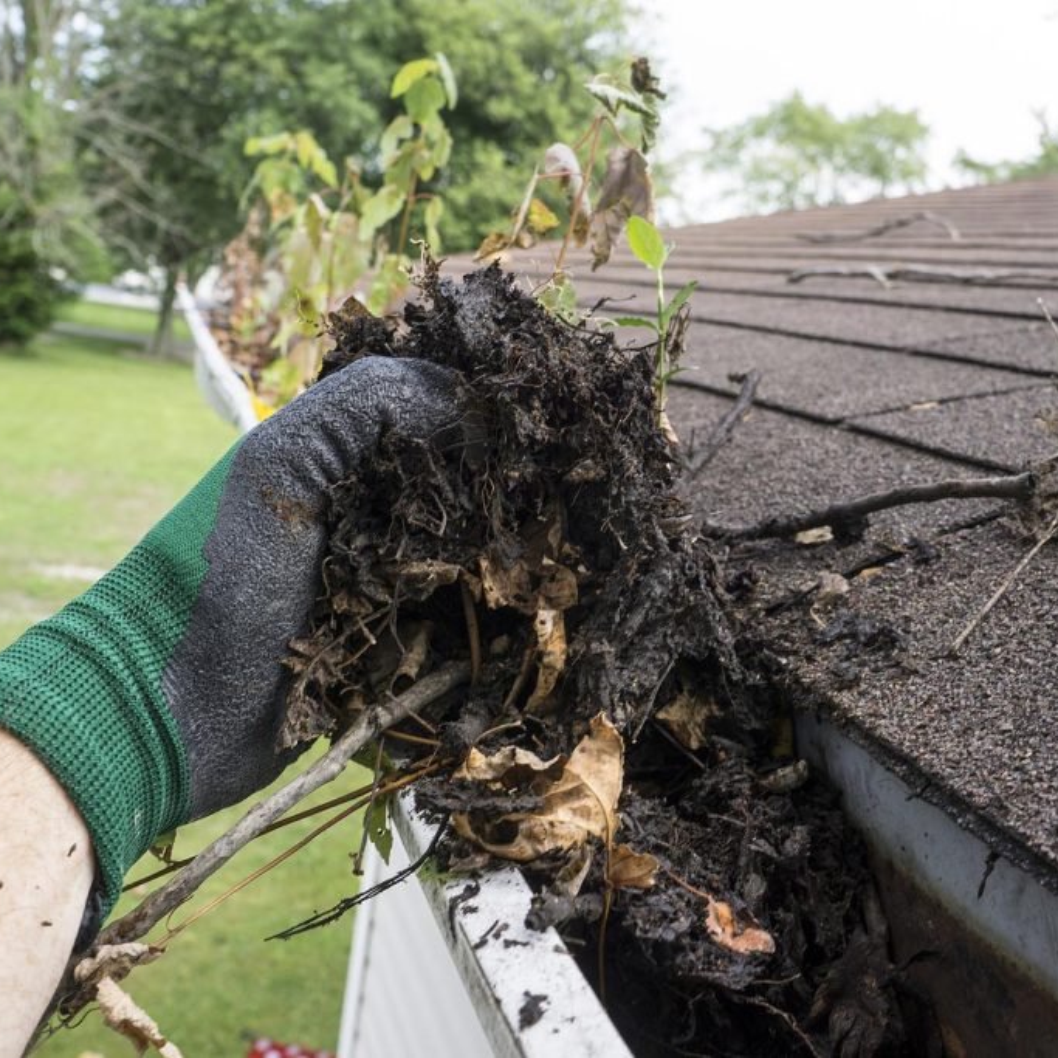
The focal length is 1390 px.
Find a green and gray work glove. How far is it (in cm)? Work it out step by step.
Pixel: (199, 623)
Opposite edges: (70, 795), (398, 361)
Size in the image = √((398 − 70)² + (795 − 361)²) = 544 px
Actual size ≈ 16.7 cm
Distance from the camera = focal length × actual size ÷ size in the image = 1390 × 16.7 ÷ 544 = 42.7 cm
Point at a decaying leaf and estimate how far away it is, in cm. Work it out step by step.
Pixel: (561, 803)
Opposite edges: (493, 854), (625, 755)
Size in the image = √((625 − 493)² + (854 − 755)²) = 165 px
Actual size ≈ 4.6 cm
Distance from the camera = focal length × actual size ÷ size in the image = 1390 × 4.6 ÷ 165 = 38.8 cm
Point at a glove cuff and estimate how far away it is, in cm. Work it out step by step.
Pixel: (89, 721)
Opposite edges: (44, 621), (149, 848)
Size in the image = √((149 − 44)² + (848 − 621)²) = 250 px
Actual size ≈ 7.3 cm
Distance from the camera = focal length × actual size ÷ size in the image = 1390 × 7.3 ÷ 250 = 40.6 cm
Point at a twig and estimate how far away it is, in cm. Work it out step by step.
Pixel: (284, 801)
Opposite edges: (96, 944), (457, 662)
Size in the image = √((457 − 96)² + (944 − 662)²) = 458 px
Actual size ≈ 13.5 cm
Distance from the camera = focal length × actual size ÷ size in the image = 1390 × 13.5 ÷ 458 = 41.0 cm
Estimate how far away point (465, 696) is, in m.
0.443
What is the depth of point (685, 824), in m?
0.411
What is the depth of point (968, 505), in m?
0.520
